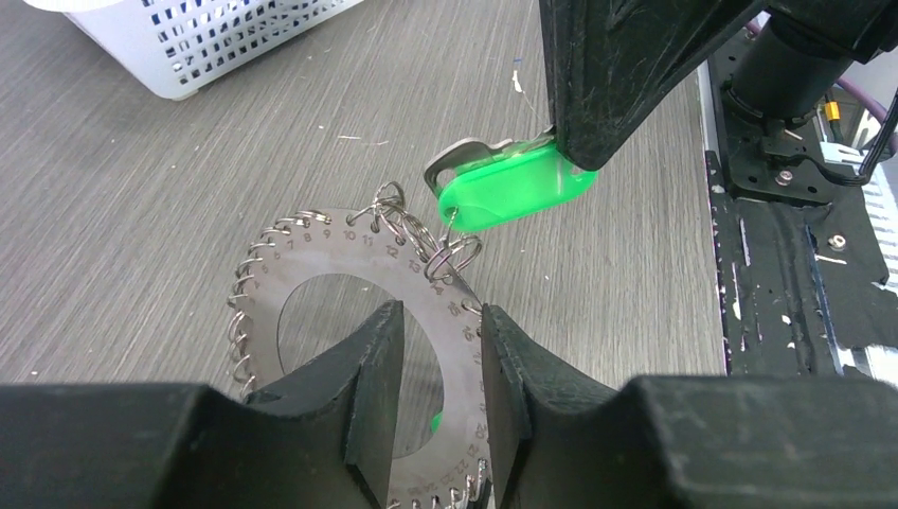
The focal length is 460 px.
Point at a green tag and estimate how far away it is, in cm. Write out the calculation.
Pixel: (497, 191)
Edge pixels: (438, 208), (574, 166)
Size in the image = √((574 − 438)² + (208 − 166)²) = 142 px
Actual size ≈ 3.9 cm
Distance from the camera = focal length × actual size ÷ size in the image = 460 × 3.9 ÷ 142 = 12.6 cm
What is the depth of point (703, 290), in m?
0.283
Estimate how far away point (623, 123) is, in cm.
11.5
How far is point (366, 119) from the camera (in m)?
0.354
